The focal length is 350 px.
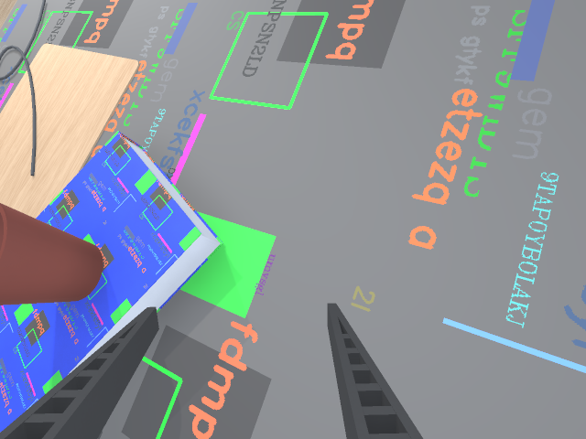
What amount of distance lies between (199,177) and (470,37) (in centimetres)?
27.3

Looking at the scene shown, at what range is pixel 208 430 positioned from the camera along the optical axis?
0.270m

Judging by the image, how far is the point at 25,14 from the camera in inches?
22.67

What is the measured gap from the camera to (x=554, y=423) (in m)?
0.203

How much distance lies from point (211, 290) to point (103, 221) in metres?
0.121

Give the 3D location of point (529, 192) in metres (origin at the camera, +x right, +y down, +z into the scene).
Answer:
(0.165, -0.019, 0.244)

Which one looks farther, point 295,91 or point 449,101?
point 295,91

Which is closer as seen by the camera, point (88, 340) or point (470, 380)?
point (470, 380)

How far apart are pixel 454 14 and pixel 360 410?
337mm

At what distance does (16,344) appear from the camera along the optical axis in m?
0.314

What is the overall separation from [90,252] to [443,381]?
0.950 ft

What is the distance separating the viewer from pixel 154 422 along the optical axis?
28.7 cm

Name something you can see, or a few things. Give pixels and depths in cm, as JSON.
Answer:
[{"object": "book", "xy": [130, 278], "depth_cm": 29.2}, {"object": "cup", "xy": [44, 262], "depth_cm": 25.1}]

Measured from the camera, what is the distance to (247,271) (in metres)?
0.299

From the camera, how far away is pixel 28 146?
0.458 meters

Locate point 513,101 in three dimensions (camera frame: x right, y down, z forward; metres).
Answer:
(0.168, -0.090, 0.266)

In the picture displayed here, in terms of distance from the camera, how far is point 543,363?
213 mm

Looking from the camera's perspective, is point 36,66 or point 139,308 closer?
point 139,308
